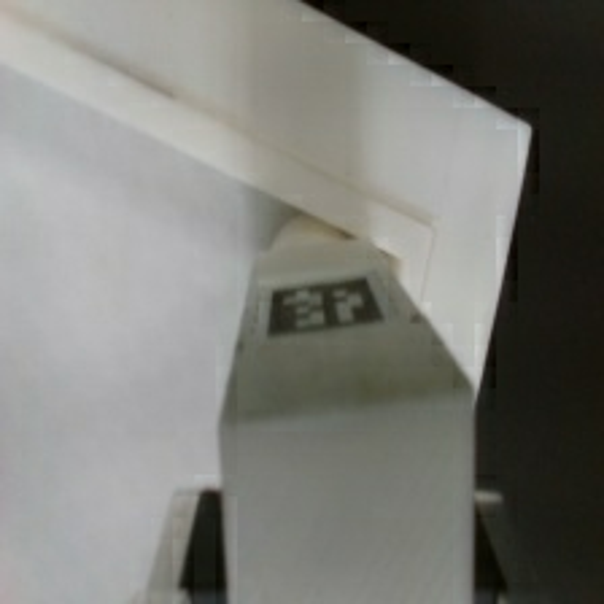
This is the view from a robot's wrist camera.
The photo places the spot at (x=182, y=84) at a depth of 10.5 centimetres.
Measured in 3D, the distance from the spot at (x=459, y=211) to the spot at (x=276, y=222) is 5.6 centimetres.
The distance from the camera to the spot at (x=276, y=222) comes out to 13.7 centimetres.
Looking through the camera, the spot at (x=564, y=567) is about 16.4 centimetres away.
